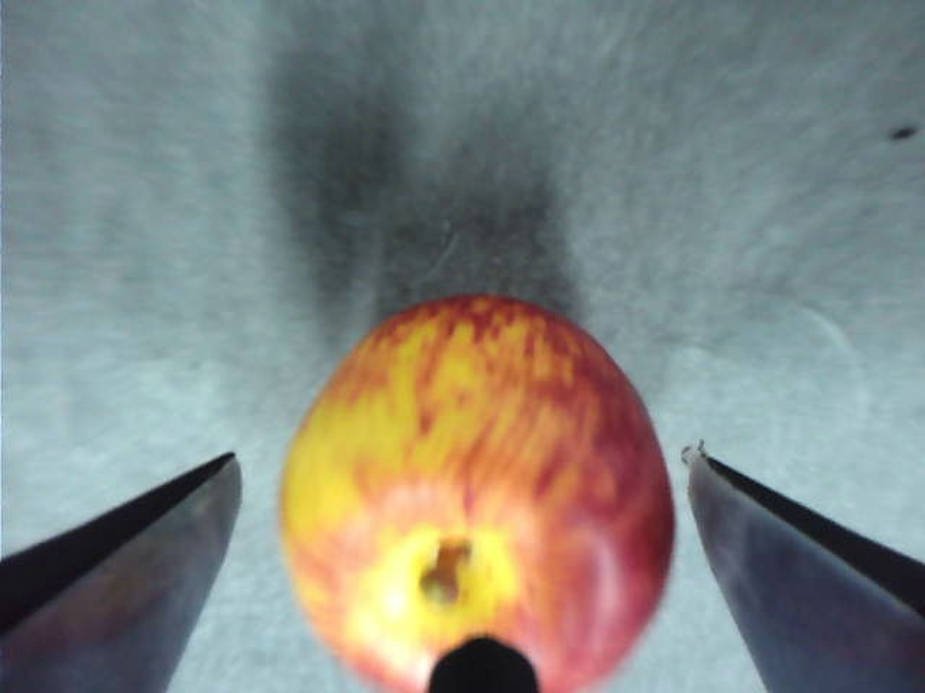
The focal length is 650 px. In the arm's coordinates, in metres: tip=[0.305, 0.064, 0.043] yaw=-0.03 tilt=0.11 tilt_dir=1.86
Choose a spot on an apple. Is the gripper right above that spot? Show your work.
Apple: at (477, 484)
Going straight down, the gripper lands at: (473, 470)
Gap right in the picture ≈ 0.002 m
Gap up in the picture ≈ 0.016 m, ignoring height (the point only appears below the landing spot because of the viewpoint)
Picture right, in the arm's axes = (cos(yaw), sin(yaw)) = (cos(-0.03), sin(-0.03)) = (1.000, -0.030)
Picture up, in the arm's axes = (-sin(yaw), cos(yaw)) = (0.030, 1.000)
Move = gap right × picture right + gap up × picture up = 0.002 × (1.000, -0.030) + 0.016 × (0.030, 1.000) = (0.002, 0.016) m
New position = tip + move = (0.305, 0.064) + (0.002, 0.016) = (0.307, 0.080) m
Distance to move = √(0.002² + 0.016²) = 0.016 m
Lined up (within 0.02 m)? 0.016 < 0.02, so yes
